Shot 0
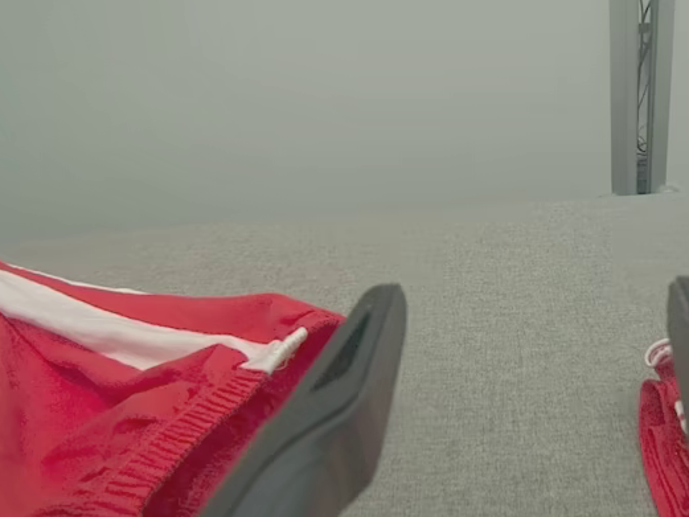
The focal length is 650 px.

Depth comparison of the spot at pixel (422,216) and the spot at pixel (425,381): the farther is the spot at pixel (422,216).
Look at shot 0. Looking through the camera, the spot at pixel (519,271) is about 14.8 inches away.
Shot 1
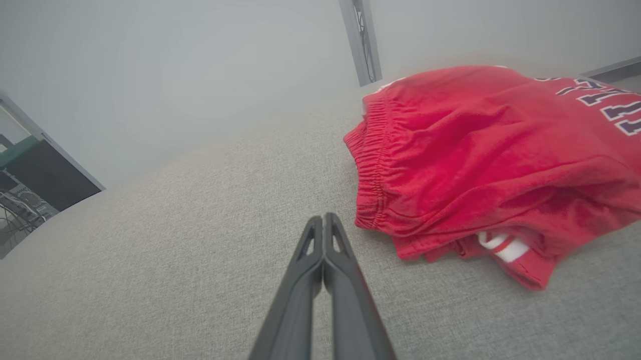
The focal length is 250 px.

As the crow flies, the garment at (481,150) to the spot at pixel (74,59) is 33.8 inches.
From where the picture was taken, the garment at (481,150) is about 5.9 inches away.
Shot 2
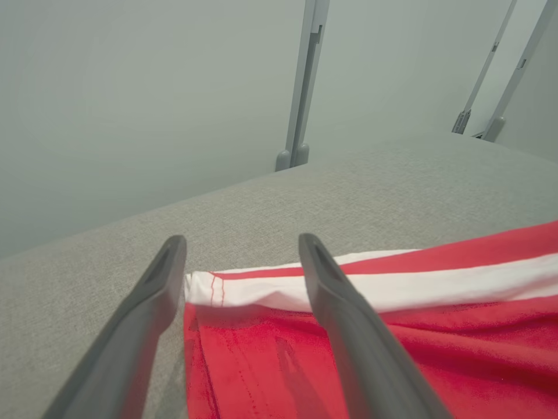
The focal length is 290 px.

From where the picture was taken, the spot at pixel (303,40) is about 21.7 inches away.
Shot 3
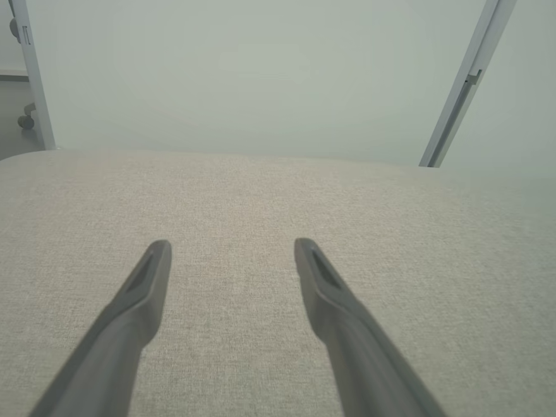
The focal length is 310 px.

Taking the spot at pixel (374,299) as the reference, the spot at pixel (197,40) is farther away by 13.1 inches.
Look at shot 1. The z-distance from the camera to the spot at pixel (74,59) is 22.4 inches.
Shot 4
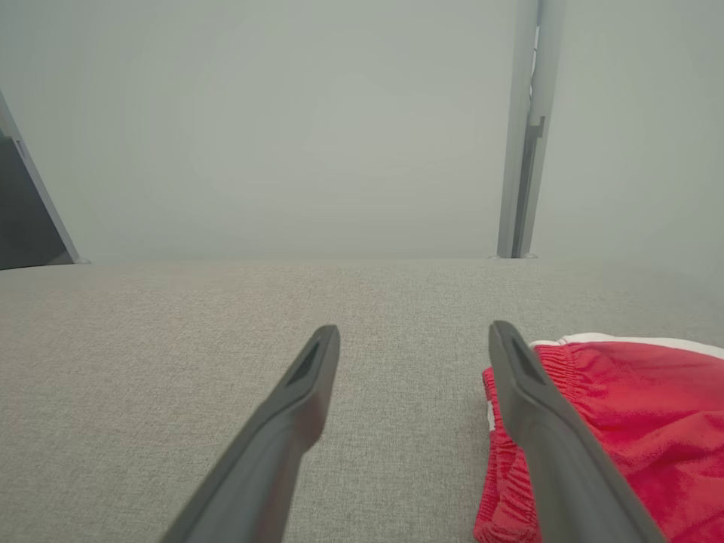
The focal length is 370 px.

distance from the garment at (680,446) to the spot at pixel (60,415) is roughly 15.5 inches
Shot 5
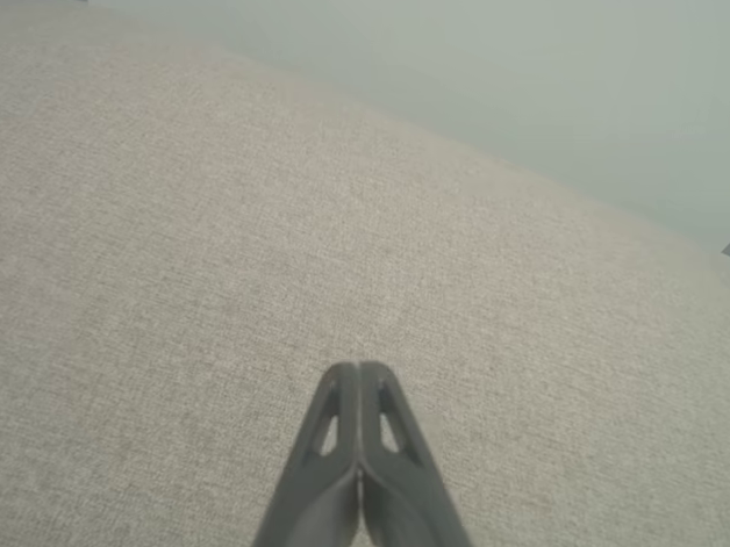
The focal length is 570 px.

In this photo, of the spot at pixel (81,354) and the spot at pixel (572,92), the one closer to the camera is the spot at pixel (81,354).
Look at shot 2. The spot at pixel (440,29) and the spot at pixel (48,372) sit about 42.3 inches from each other.
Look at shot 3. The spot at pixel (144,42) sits 22.5 inches from the camera.
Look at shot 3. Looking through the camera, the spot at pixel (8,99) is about 69.1 inches away.
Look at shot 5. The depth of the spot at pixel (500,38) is 27.2 inches.
